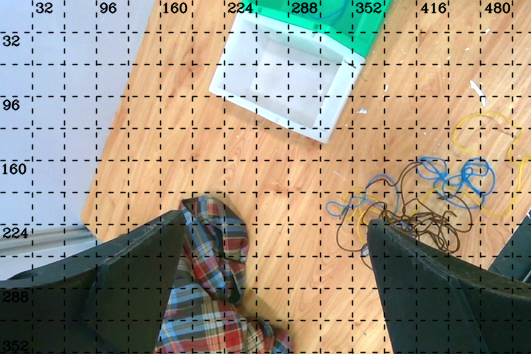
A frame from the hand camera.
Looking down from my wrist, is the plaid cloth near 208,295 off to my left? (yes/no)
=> yes
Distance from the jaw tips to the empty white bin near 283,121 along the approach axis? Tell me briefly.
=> Estimated 237 mm.
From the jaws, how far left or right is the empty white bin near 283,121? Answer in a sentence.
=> It comes to 5 mm right.
